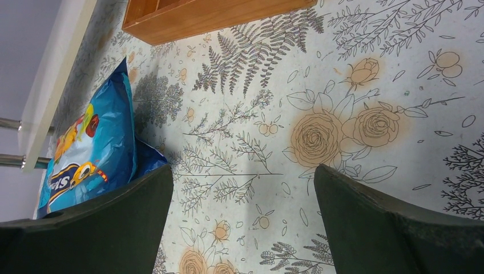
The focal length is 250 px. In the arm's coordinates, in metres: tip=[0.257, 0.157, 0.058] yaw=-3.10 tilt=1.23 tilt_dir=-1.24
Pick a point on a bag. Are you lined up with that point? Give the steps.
Bag: at (91, 168)
Where the gripper would land if it went straight down: (288, 177)
Error right in the picture ~ -0.199 m
Error up in the picture ~ 0.017 m
Picture right, in the arm's axes = (cos(yaw), sin(yaw)) = (cos(-3.10), sin(-3.10)) = (-0.999, -0.042)
Picture up, in the arm's axes = (-sin(yaw), cos(yaw)) = (0.042, -0.999)
Move = error right * picture right + error up * picture up = -0.199 * (-0.999, -0.042) + 0.017 * (0.042, -0.999) = (0.200, -0.009) m
New position = tip + move = (0.257, 0.157) + (0.200, -0.009) = (0.457, 0.148) m
Distance to move = sqrt(0.200**2 + (-0.009)**2) = 0.200 m
Lined up (within 0.02 m)? 0.200 >= 0.02, so no
